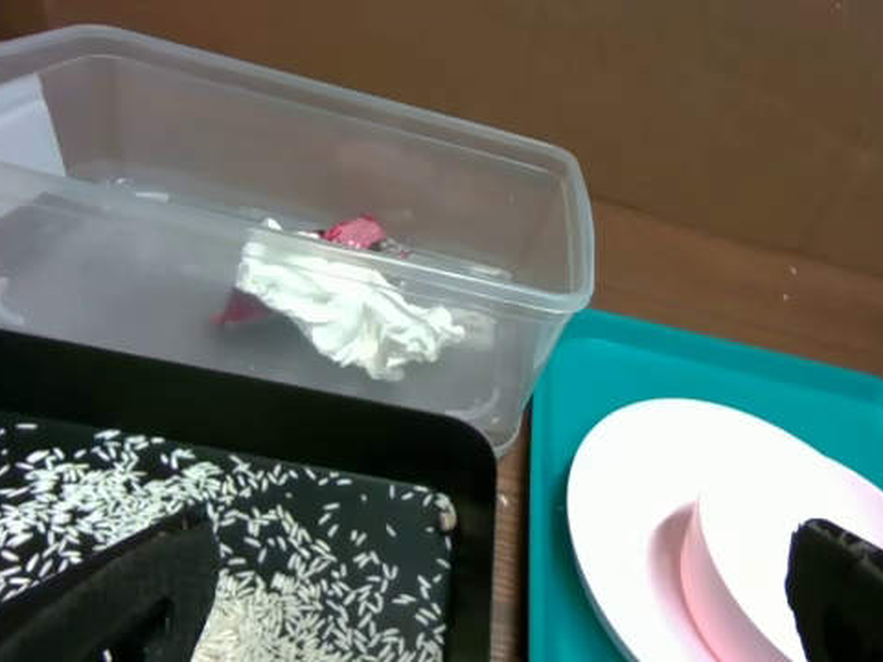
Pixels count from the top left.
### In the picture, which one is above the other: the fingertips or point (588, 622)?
The fingertips

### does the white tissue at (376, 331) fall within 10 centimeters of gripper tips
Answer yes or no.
No

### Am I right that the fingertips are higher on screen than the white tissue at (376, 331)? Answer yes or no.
No

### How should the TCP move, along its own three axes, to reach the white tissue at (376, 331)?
Left by 5.8 centimeters; down by 4.7 centimeters; forward by 17.2 centimeters

